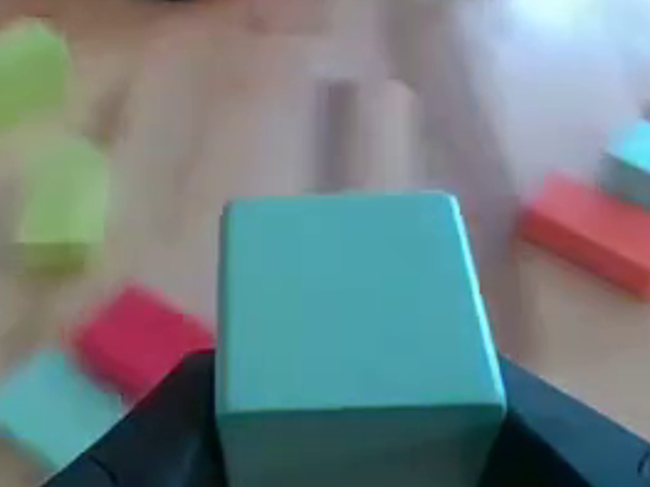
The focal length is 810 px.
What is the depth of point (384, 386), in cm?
8.1
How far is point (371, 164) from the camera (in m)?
0.350
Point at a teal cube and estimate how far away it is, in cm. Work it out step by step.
Position in the image: (359, 334)
Endpoints: (216, 358), (498, 358)
Apparent size = 498 - 216 = 282 px
Real size ~ 3.0 cm
Distance from the camera = focal length * real size / apparent size = 810 * 3.0 / 282 = 8.6 cm
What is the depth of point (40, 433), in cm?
24.0
